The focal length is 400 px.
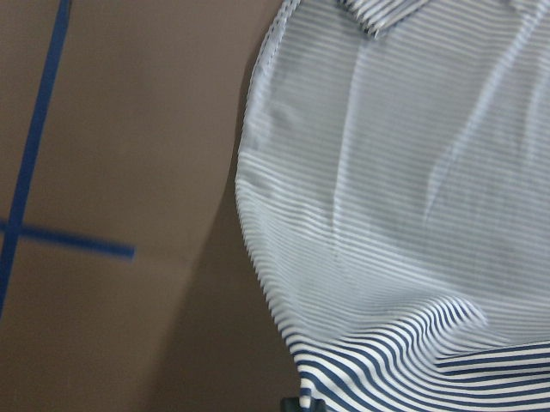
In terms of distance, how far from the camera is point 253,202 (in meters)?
0.313

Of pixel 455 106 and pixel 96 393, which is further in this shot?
pixel 455 106

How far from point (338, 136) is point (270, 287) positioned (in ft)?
0.536

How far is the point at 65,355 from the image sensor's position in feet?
1.019

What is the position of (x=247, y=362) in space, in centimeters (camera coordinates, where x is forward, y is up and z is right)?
(32.5, -12.6, -2.2)

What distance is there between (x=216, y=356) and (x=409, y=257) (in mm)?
176

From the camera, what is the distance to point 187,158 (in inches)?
12.53

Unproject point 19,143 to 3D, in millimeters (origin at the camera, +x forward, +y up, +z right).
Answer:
(303, 49, -195)

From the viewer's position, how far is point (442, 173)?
330 millimetres

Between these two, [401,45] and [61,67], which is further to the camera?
[401,45]

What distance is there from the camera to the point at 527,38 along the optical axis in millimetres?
340

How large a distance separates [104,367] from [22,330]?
0.224ft

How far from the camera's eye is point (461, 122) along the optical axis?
1.091 ft

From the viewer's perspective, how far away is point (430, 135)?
331 mm

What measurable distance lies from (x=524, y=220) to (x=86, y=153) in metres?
0.359

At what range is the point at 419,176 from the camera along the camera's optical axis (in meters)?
0.329

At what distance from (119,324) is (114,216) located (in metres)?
0.085

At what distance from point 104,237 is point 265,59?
190 millimetres

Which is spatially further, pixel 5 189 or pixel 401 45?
pixel 401 45

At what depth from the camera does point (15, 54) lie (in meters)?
0.301

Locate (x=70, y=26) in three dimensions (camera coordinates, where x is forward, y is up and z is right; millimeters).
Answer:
(305, 140, -157)
